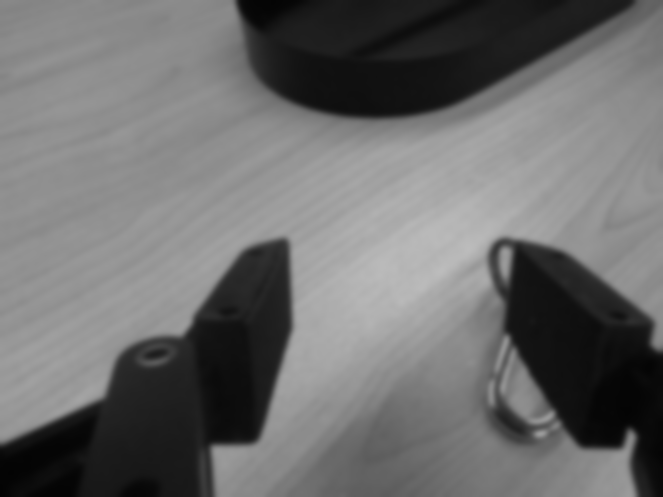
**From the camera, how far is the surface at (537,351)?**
8.7 cm

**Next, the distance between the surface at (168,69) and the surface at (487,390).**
23.3 cm

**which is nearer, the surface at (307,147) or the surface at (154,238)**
The surface at (154,238)

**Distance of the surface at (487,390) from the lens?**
13.5 cm

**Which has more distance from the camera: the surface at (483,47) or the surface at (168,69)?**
The surface at (168,69)

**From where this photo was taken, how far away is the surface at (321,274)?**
16.8 cm

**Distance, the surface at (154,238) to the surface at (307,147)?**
7.9 cm

